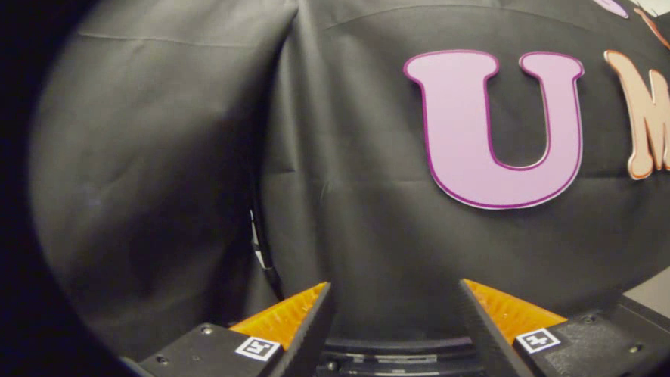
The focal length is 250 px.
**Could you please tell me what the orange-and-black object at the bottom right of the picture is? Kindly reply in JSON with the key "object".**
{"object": "gripper finger"}

**Estimate depth: point (581, 129).**
9.4 inches.

**Is point (530, 89) less than 6 inches away from where the picture was taken?**
No.

**From the camera, how far is the black cloth wall at (361, 205)?**
15.1 inches.

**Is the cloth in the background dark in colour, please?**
Yes, it is black.

**Range to point (320, 204)?**
15.5 inches.

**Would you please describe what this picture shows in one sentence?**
A gripper with two orange and black fingers is in front of a black cloth backdrop decorated with large cut-out letters, including a purple U.

